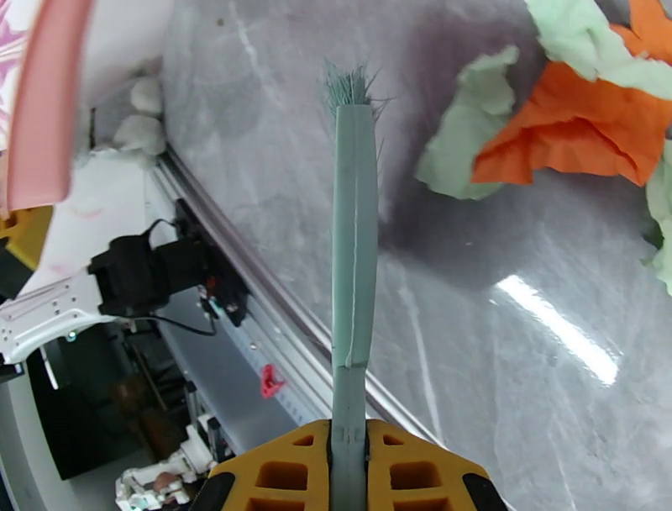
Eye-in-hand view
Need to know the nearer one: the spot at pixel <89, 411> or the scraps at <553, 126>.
the scraps at <553, 126>
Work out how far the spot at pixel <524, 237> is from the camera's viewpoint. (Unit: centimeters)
15.2 cm
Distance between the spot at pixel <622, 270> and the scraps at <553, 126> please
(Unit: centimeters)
7.0 cm
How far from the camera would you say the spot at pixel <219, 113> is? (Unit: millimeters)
323 mm
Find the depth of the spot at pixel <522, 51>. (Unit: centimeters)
12.3 cm
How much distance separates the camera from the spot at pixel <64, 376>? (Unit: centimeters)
72.6 cm
